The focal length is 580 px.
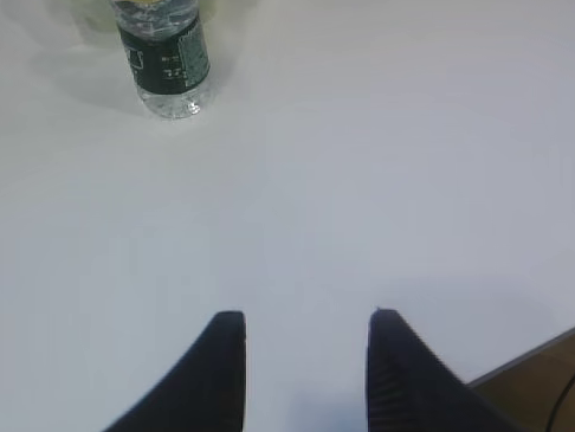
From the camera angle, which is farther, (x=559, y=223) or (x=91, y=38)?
(x=91, y=38)

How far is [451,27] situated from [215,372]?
1.635 feet

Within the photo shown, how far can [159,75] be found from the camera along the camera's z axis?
1.398ft

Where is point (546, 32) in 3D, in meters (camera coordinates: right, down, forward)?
(0.230, -0.163, 0.515)

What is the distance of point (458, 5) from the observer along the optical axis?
1.779ft

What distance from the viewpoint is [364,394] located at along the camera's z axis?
0.332m

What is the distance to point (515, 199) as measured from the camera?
0.408 meters

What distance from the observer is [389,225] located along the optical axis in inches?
15.64

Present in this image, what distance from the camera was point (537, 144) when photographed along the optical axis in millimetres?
436

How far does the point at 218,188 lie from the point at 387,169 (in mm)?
125

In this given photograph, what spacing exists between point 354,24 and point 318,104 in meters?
0.111

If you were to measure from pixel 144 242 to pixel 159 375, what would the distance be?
9.4cm

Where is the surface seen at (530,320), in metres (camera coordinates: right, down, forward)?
(0.147, 0.063, 0.355)

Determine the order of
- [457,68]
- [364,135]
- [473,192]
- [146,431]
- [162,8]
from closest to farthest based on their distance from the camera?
[146,431]
[162,8]
[473,192]
[364,135]
[457,68]

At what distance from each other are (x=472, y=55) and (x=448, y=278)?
227mm

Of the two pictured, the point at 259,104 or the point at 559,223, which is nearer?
the point at 559,223

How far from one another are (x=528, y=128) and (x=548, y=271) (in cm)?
12.8

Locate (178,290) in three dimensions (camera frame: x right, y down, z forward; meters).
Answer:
(-0.070, 0.047, 0.373)

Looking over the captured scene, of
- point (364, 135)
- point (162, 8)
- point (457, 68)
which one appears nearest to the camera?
point (162, 8)

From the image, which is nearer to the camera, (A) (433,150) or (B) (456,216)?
(B) (456,216)

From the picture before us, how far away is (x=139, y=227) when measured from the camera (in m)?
0.402

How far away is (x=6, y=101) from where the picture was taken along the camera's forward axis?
0.482m

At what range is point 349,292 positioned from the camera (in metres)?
0.369
